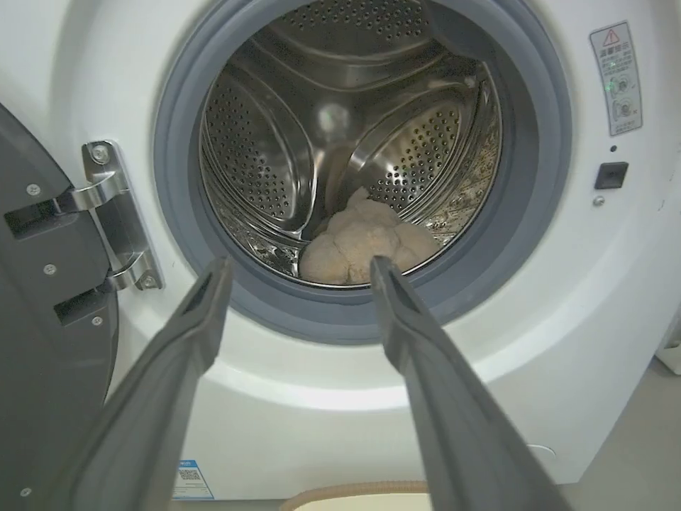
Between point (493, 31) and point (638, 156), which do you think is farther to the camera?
point (638, 156)

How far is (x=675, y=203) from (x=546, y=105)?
13.9 cm

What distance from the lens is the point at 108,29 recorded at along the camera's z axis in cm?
21.5

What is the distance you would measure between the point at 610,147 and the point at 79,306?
0.440 meters

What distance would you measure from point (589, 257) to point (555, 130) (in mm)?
133

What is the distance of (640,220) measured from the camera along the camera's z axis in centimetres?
30.6

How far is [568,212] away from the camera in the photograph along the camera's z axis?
311 mm

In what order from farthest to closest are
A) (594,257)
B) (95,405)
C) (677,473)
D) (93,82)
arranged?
(677,473) > (594,257) > (95,405) > (93,82)

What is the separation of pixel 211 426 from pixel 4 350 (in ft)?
0.811

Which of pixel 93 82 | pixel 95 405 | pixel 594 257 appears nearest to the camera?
pixel 93 82

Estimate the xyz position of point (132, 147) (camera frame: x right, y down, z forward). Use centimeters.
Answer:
(-16.7, -8.6, 25.8)

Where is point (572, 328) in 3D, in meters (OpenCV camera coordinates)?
(0.221, 0.070, 0.350)

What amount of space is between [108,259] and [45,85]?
0.446 feet

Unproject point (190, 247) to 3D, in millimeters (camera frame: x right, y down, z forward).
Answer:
(-138, -7, 304)

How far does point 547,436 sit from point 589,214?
11.41 inches

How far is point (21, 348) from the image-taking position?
0.736ft

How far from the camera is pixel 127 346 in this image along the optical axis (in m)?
0.331

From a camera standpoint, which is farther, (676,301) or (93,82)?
(676,301)

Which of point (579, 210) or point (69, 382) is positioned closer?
point (69, 382)

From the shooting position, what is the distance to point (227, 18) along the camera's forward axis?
8.62 inches

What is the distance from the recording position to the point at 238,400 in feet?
1.253

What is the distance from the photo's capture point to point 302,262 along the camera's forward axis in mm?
551

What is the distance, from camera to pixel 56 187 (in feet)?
0.713
